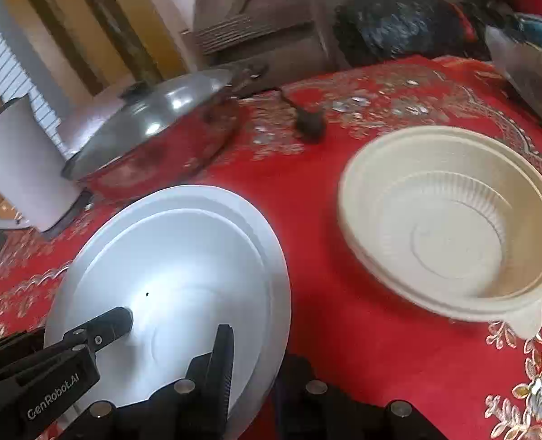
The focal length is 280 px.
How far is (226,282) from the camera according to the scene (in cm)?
16.6

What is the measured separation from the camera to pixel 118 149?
1.253 ft

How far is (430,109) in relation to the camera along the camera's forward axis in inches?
10.97

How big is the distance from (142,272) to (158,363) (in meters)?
0.064

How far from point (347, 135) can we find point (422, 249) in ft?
0.535

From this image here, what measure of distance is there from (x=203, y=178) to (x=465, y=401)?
31.3 centimetres

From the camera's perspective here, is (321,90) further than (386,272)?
Yes

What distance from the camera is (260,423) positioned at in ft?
0.402

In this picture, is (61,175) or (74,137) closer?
(61,175)

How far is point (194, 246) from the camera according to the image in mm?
173

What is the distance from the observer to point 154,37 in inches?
26.83

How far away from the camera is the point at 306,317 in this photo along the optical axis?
0.528 ft

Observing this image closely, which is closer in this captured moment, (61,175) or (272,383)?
(272,383)

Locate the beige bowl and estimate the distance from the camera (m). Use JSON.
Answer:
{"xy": [452, 231], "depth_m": 0.166}

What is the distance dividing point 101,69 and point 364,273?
97.9cm

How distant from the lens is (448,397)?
0.101 metres

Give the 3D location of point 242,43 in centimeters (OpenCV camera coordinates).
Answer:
(-6.9, -51.6, 68.6)

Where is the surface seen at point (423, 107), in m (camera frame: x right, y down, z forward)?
(0.186, -0.144, 0.286)
